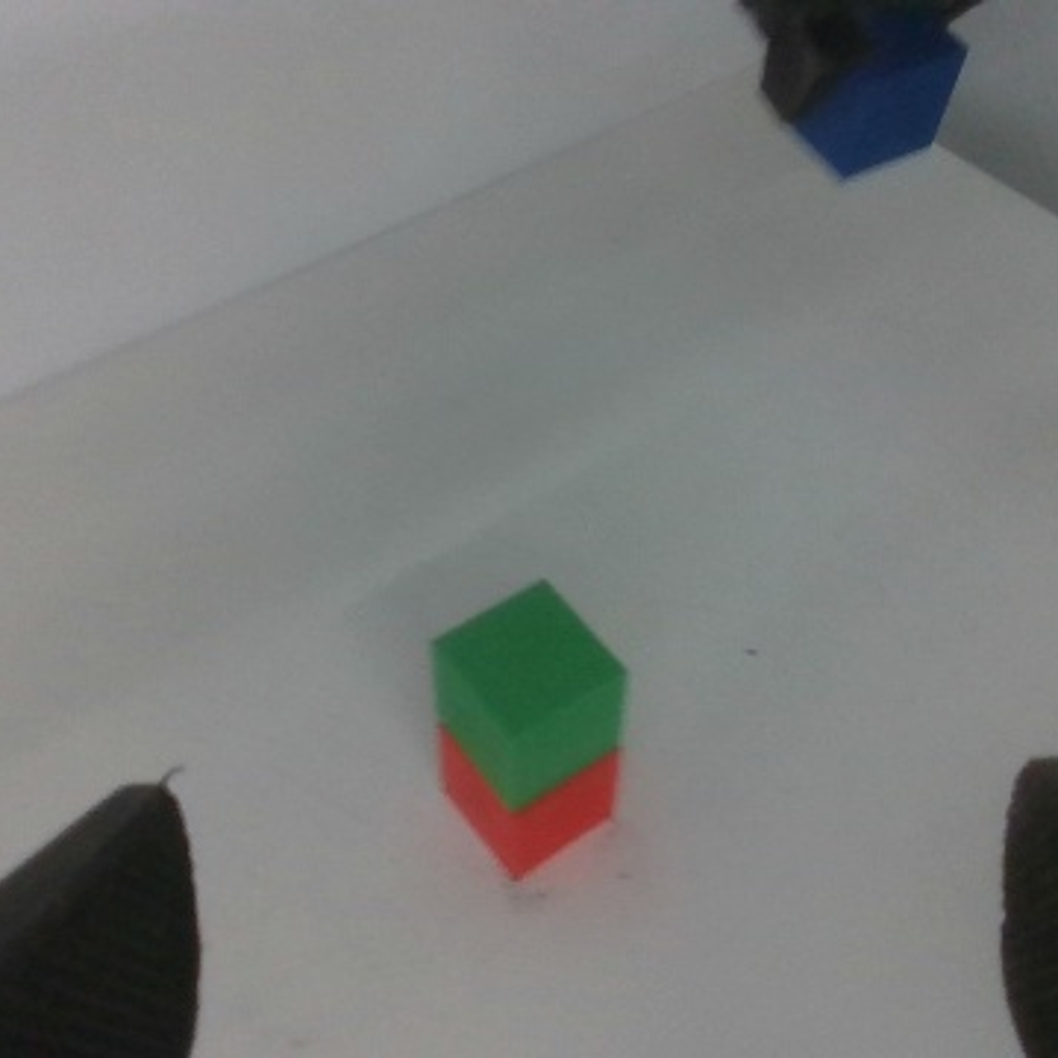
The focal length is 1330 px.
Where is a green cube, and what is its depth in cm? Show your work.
Position in the image: (527, 674)
Opposite edges: (479, 614), (581, 768)
Size in pixels = sqrt((581 - 479)**2 + (768 - 614)**2) = 185 px
True size ~ 6.8 cm
Depth = focal length * true size / size in pixels = 1330 * 6.8 / 185 = 48.9 cm
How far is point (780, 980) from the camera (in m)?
0.498
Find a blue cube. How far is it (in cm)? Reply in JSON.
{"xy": [871, 136], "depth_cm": 51.3}
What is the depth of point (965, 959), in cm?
50.5
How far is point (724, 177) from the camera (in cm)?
82.0
